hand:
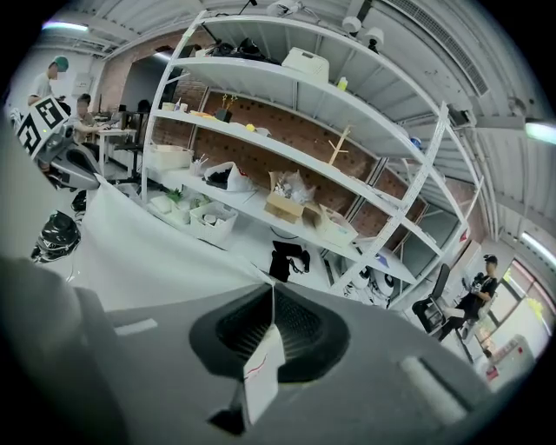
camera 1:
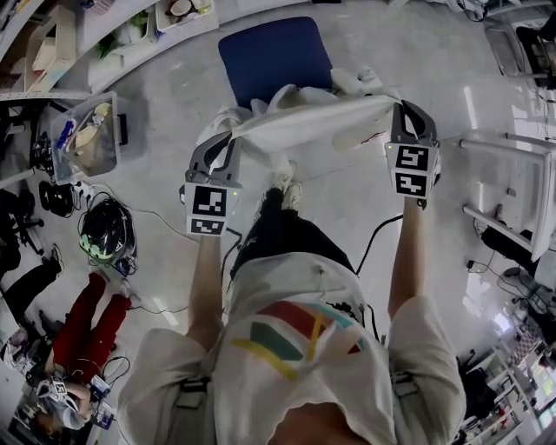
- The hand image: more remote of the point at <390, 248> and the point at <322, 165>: The point at <390, 248>.
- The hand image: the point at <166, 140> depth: 1.29 meters.
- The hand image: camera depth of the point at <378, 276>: 1.25 meters.
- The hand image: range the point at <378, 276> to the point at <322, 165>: 1.46 meters.
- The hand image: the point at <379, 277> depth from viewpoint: 1.23 meters.
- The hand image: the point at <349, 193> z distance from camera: 1.31 meters.
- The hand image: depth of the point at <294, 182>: 0.89 meters.
